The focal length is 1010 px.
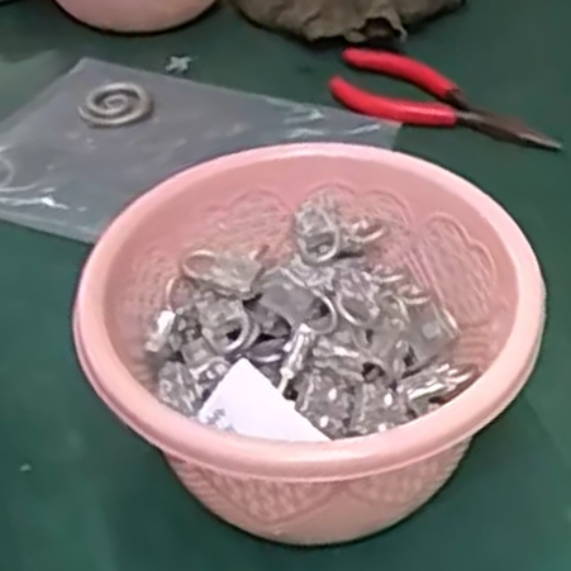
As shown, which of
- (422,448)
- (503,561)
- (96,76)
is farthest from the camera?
(96,76)

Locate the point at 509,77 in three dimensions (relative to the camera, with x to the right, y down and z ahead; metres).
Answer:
(0.142, -0.132, 0.626)

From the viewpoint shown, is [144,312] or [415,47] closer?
[144,312]

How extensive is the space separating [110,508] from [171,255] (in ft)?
0.312

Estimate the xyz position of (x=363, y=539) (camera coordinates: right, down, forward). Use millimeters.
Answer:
(28, 90, 356)

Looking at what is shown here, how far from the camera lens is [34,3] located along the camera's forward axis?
615 mm

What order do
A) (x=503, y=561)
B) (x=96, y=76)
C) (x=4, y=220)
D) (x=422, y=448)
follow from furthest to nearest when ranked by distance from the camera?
(x=96, y=76) > (x=4, y=220) > (x=503, y=561) > (x=422, y=448)

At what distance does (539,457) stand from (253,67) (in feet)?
0.995

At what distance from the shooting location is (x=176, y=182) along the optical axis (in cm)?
37.3

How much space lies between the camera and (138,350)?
36.2 centimetres

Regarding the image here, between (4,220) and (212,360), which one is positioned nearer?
(212,360)

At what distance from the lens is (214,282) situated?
0.376 m

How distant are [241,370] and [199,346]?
2.4 cm

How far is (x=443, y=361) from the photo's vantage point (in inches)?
14.76

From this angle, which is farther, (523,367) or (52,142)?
(52,142)

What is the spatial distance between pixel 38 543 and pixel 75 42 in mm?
326

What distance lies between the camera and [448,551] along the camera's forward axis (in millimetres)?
352

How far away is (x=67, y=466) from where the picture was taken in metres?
0.391

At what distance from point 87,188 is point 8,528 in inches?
7.79

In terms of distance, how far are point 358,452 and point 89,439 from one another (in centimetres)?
14.8

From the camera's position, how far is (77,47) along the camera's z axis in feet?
1.949

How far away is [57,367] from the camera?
1.358 feet

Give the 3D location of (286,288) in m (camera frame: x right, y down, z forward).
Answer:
(0.001, 0.001, 0.369)
